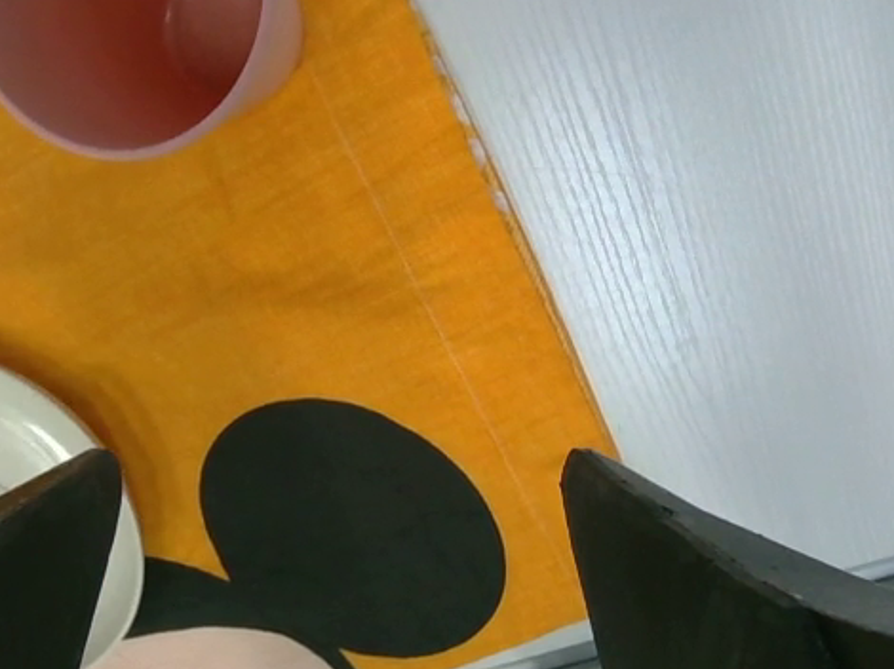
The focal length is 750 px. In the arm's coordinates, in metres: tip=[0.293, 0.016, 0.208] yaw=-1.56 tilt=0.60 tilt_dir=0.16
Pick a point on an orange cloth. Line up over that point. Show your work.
Orange cloth: pixel (322, 251)
Going straight down, the gripper lands at: (389, 287)
Error right in the picture ≈ -0.030 m
Error up in the picture ≈ 0.015 m
Picture right, in the arm's axes = (cos(yaw), sin(yaw)) = (cos(-1.56), sin(-1.56)) = (0.011, -1.000)
Picture up, in the arm's axes = (-sin(yaw), cos(yaw)) = (1.000, 0.011)
Move = error right · picture right + error up · picture up = -0.030 · (0.011, -1.000) + 0.015 · (1.000, 0.011) = (0.015, 0.030) m
Goal = tip + move = (0.293, 0.016) + (0.015, 0.030) = (0.308, 0.046) m
Length of the move = √(0.015² + 0.030²) = 0.034 m
Already lined up (within 0.02 m)? 0.034 ≥ 0.02, so no
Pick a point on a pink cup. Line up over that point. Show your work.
Pink cup: pixel (126, 19)
Going straight down, the gripper lands at: (389, 287)
Error right in the picture ≈ -0.097 m
Error up in the picture ≈ 0.104 m
Picture right, in the arm's axes = (cos(yaw), sin(yaw)) = (cos(-1.56), sin(-1.56)) = (0.011, -1.000)
Picture up, in the arm's axes = (-sin(yaw), cos(yaw)) = (1.000, 0.011)
Move = error right · picture right + error up · picture up = -0.097 · (0.011, -1.000) + 0.104 · (1.000, 0.011) = (0.103, 0.098) m
Goal = tip + move = (0.293, 0.016) + (0.103, 0.098) = (0.396, 0.114) m
Length of the move = √(0.103² + 0.098²) = 0.142 m
Already lined up (within 0.02 m)? 0.142 ≥ 0.02, so no
